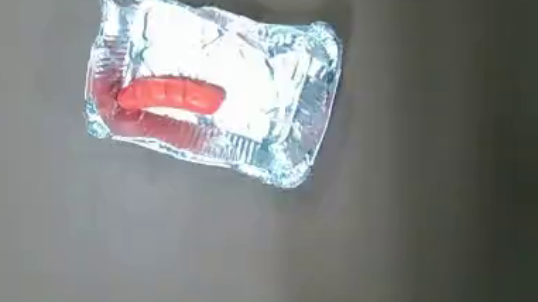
What's the real length of the crinkled aluminum foil pan, longest dimension (cm)? No need to be exact. Write numbers in words.

twenty-three centimetres

Exceeds 30 centimetres in width: the crinkled aluminum foil pan?

no

What's the distance from my viewpoint to the red-orange sausage (cm)? No need to be exact. Write numbers in words.

fifty-three centimetres

How far is the crinkled aluminum foil pan at [287, 102] away from the red-orange sausage at [164, 99] (cm)? No need to be exact. Write numbers in words.

twelve centimetres

